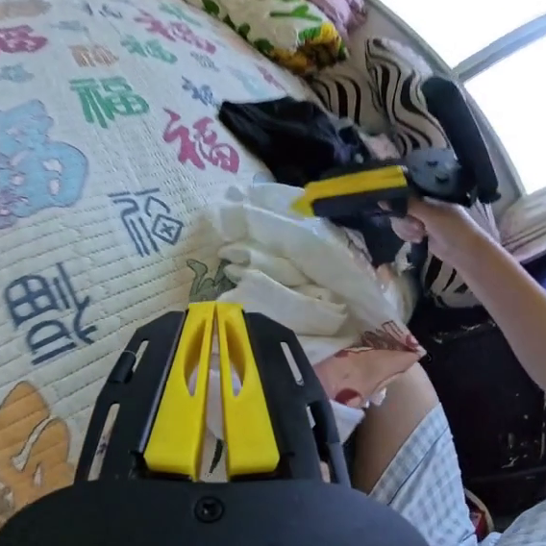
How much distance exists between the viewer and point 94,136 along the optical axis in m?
0.242

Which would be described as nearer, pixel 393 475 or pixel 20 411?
pixel 20 411

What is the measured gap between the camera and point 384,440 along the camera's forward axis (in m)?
0.387

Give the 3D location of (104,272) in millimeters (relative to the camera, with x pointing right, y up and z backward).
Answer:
(-144, 3, -202)

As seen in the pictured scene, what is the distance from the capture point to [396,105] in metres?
0.824

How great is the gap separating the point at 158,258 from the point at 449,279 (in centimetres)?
76.0

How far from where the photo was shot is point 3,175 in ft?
0.516

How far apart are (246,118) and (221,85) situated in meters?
0.140

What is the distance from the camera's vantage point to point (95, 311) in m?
0.185

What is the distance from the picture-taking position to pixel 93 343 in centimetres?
17.5

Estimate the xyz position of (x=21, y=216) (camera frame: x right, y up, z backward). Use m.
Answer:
(-0.211, 0.056, -0.163)

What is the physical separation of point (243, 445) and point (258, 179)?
39.9 centimetres

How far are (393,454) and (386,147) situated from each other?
0.807 meters

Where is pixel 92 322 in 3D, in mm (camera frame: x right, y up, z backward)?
(-143, -38, -181)

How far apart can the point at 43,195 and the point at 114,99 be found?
19.2cm

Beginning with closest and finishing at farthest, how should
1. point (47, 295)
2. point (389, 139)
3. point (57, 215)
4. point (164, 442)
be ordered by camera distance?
point (164, 442)
point (47, 295)
point (57, 215)
point (389, 139)

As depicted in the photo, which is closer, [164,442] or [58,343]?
[164,442]

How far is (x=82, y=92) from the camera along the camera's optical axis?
0.250 meters

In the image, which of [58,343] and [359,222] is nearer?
[58,343]

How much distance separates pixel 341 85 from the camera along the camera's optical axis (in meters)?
1.005

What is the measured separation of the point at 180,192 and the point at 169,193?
1.4 cm

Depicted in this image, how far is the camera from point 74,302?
176 mm

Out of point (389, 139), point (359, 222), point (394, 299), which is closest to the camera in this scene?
point (359, 222)
